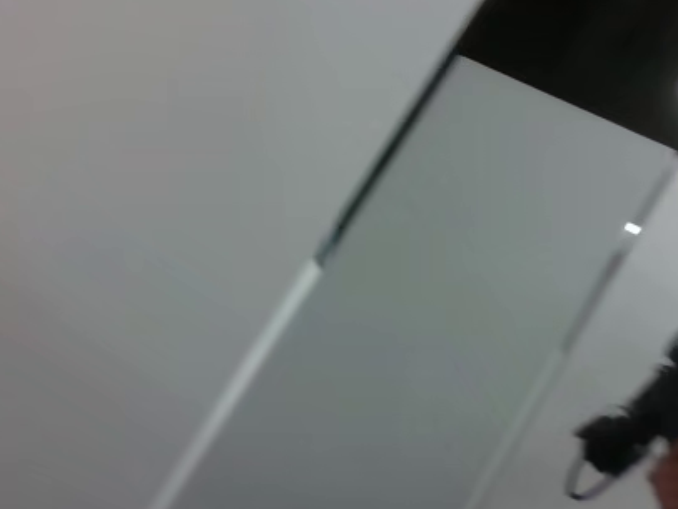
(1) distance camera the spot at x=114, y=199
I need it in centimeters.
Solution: 86.9 centimeters.
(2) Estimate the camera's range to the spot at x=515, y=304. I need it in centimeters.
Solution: 109.8 centimeters.
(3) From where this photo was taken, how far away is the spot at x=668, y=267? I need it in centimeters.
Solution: 118.5 centimeters.
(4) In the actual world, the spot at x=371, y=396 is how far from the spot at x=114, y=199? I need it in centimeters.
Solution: 34.3 centimeters.
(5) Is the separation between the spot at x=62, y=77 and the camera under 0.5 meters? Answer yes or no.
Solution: No.
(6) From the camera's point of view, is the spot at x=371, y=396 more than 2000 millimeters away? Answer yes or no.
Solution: No.
